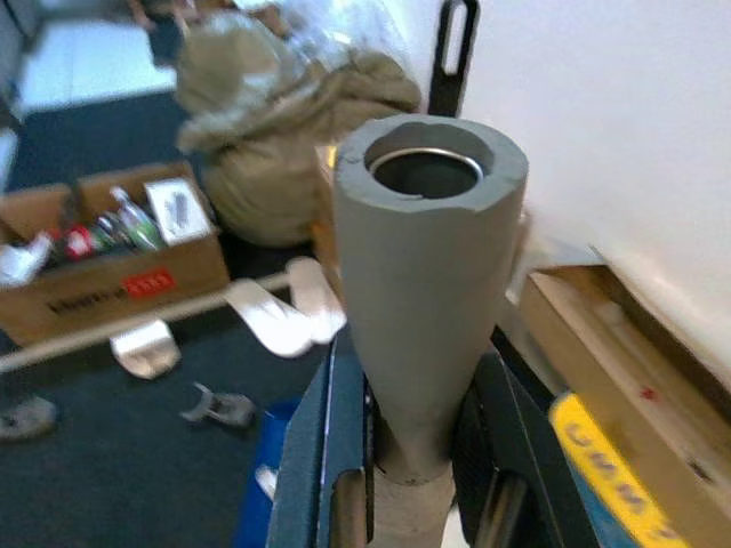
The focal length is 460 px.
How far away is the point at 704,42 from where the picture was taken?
20.77 inches

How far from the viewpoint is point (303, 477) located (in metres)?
0.065

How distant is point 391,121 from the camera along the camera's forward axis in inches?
2.85

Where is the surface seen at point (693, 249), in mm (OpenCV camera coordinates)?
(424, -24, 602)

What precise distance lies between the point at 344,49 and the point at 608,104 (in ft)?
1.947

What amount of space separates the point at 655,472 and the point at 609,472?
0.053 meters

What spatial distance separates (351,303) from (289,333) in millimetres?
975

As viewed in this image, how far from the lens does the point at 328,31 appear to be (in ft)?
3.613

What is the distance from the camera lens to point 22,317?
3.057ft

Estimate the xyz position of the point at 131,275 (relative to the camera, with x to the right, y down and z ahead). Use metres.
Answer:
(-0.495, 0.016, 0.975)

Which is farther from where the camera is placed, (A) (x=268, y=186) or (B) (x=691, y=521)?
(A) (x=268, y=186)

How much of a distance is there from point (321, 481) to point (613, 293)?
28.62 inches

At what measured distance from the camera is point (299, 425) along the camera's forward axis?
0.238ft

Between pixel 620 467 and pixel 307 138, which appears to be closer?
pixel 620 467

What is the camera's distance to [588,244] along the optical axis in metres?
0.757

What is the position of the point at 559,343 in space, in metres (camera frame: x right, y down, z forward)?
(0.264, 0.103, 0.639)

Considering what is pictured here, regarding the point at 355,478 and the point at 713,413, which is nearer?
the point at 355,478

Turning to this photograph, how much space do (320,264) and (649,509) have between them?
2.671 ft

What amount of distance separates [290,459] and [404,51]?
1174 millimetres

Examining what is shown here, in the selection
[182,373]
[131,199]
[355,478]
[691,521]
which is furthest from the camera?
[131,199]

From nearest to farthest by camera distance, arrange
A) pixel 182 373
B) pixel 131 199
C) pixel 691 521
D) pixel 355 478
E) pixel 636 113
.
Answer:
pixel 355 478 → pixel 691 521 → pixel 636 113 → pixel 182 373 → pixel 131 199

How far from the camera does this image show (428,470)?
0.291 feet

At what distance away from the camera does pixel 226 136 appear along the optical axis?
0.969m
